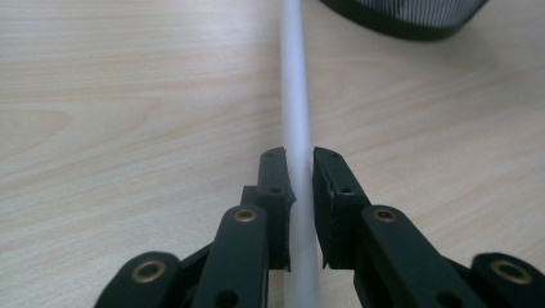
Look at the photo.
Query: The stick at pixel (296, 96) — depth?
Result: 12.1 cm
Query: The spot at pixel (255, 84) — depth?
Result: 18.0 cm
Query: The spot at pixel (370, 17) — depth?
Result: 24.0 cm
